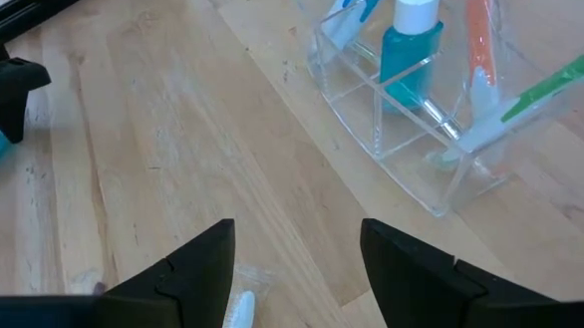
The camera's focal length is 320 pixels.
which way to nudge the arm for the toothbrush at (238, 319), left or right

left

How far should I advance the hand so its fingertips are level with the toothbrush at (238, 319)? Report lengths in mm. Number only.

59

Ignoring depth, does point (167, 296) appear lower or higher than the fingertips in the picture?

lower

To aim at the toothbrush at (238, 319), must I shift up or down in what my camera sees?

down

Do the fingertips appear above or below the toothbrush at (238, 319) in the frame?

above

